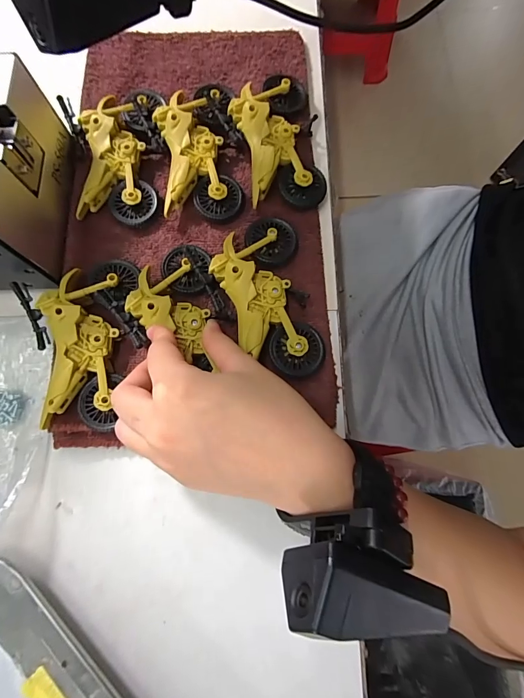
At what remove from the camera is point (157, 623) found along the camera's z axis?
0.21 metres

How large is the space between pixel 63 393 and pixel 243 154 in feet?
0.75

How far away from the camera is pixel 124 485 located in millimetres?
229

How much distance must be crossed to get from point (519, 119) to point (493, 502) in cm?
110.5

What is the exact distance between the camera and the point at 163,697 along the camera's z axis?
7.71 inches

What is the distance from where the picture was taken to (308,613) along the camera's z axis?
0.411 ft

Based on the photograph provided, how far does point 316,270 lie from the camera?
0.25 metres

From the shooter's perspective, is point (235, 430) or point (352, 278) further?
point (352, 278)

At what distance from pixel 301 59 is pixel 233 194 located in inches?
5.85

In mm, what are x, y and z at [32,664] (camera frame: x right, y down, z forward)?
(-138, 190, 205)

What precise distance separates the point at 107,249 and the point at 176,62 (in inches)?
7.40

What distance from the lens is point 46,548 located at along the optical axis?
219 mm

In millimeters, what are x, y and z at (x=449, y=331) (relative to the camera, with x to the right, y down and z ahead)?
(197, -18, 359)

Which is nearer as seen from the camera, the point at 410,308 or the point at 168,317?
the point at 168,317

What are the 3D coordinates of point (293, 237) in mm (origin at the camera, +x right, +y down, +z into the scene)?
(23, -83, 254)

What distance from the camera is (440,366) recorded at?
377mm

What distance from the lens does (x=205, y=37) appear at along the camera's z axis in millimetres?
305

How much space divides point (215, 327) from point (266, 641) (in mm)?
202

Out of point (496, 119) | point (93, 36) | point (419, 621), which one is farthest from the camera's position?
point (496, 119)

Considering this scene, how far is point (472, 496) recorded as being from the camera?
602 millimetres

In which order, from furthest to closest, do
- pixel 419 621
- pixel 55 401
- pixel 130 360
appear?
pixel 130 360, pixel 55 401, pixel 419 621

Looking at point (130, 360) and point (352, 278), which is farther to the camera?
point (352, 278)

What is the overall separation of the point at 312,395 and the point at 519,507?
588 mm
